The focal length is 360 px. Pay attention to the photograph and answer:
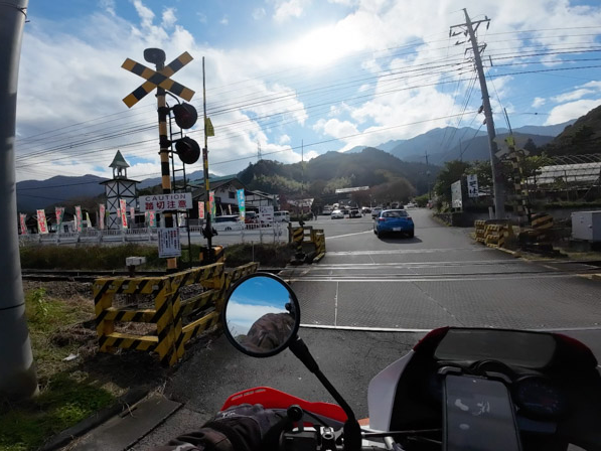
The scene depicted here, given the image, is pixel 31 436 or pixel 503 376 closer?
pixel 503 376

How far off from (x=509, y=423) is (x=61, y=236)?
2440 centimetres

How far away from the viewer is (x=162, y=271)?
38.4 ft

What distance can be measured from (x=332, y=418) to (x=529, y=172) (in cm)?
2611

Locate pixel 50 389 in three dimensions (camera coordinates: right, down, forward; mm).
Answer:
(-2383, 1561, 3209)

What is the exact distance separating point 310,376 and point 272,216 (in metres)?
9.72

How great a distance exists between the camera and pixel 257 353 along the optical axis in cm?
145

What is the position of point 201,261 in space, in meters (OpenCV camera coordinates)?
(-2.22, 0.80, 7.78)

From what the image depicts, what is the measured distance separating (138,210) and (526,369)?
7798 millimetres

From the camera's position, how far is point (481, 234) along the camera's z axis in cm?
1603

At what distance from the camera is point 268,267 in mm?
12172

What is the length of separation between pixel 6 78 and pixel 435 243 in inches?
634

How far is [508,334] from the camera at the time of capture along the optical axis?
4.96 ft

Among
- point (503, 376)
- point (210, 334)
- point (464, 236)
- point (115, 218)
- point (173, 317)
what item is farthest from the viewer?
point (115, 218)

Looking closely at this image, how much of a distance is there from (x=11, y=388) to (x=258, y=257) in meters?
10.9

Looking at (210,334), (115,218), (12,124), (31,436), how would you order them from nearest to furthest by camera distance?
(31,436) < (12,124) < (210,334) < (115,218)

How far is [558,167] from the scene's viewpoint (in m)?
30.7

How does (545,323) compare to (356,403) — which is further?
(545,323)

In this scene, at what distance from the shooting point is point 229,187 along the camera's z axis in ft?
176

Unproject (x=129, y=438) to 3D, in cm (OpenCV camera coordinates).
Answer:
(-129, 160, 258)

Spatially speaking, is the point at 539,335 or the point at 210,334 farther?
the point at 210,334

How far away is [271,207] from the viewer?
1216 cm

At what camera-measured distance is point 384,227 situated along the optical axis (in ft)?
60.6
